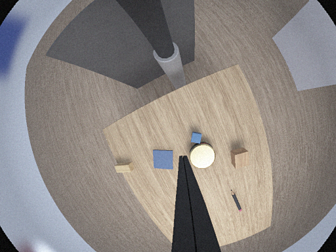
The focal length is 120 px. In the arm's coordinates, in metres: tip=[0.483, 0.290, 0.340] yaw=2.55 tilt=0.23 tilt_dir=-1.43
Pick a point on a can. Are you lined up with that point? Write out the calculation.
Can: at (202, 155)
Where the gripper would land: (188, 128)
Gap right in the image ≈ 0.045 m
Gap up in the image ≈ -0.080 m
Image right, in the arm's axes = (cos(yaw), sin(yaw)) = (cos(2.55), sin(2.55)) = (-0.830, 0.558)
Image up, in the arm's axes = (-sin(yaw), cos(yaw)) = (-0.558, -0.830)
Move = gap right × image right + gap up × image up = 0.045 × (-0.830, 0.558) + (-0.080) × (-0.558, -0.830) = (0.007, 0.092) m
Goal = tip + move = (0.483, 0.290) + (0.007, 0.092) = (0.490, 0.382) m
Length of the move = √(0.007² + 0.092²) = 0.092 m
Lined up (within 0.02 m)? 0.092 ≥ 0.02, so no
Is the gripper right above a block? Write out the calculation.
Block: at (196, 137)
Where the gripper would land: (188, 128)
Gap right in the image ≈ 0.025 m
Gap up in the image ≈ -0.025 m
Image right, in the arm's axes = (cos(yaw), sin(yaw)) = (cos(2.55), sin(2.55)) = (-0.830, 0.558)
Image up, in the arm's axes = (-sin(yaw), cos(yaw)) = (-0.558, -0.830)
Move = gap right × image right + gap up × image up = 0.025 × (-0.830, 0.558) + (-0.025) × (-0.558, -0.830) = (-0.007, 0.035) m
Goal = tip + move = (0.483, 0.290) + (-0.007, 0.035) = (0.476, 0.325) m
Length of the move = √((-0.007)² + 0.035²) = 0.036 m
Lined up (within 0.02 m)? 0.036 ≥ 0.02, so no
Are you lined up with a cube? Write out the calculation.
Cube: at (239, 157)
Where the gripper would land: (188, 128)
Gap right in the image ≈ 0.167 m
Gap up in the image ≈ -0.087 m
Image right, in the arm's axes = (cos(yaw), sin(yaw)) = (cos(2.55), sin(2.55)) = (-0.830, 0.558)
Image up, in the arm's axes = (-sin(yaw), cos(yaw)) = (-0.558, -0.830)
Move = gap right × image right + gap up × image up = 0.167 × (-0.830, 0.558) + (-0.087) × (-0.558, -0.830) = (-0.090, 0.165) m
Goal = tip + move = (0.483, 0.290) + (-0.090, 0.165) = (0.393, 0.455) m
Length of the move = √((-0.090)² + 0.165²) = 0.188 m
Lined up (within 0.02 m)? 0.188 ≥ 0.02, so no
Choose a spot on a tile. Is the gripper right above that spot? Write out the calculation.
Tile: at (163, 159)
Where the gripper would land: (188, 128)
Gap right in the image ≈ -0.087 m
Gap up in the image ≈ -0.109 m
Image right, in the arm's axes = (cos(yaw), sin(yaw)) = (cos(2.55), sin(2.55)) = (-0.830, 0.558)
Image up, in the arm's axes = (-sin(yaw), cos(yaw)) = (-0.558, -0.830)
Move = gap right × image right + gap up × image up = -0.087 × (-0.830, 0.558) + (-0.109) × (-0.558, -0.830) = (0.133, 0.042) m
Goal = tip + move = (0.483, 0.290) + (0.133, 0.042) = (0.616, 0.332) m
Length of the move = √(0.133² + 0.042²) = 0.139 m
Lined up (within 0.02 m)? 0.139 ≥ 0.02, so no
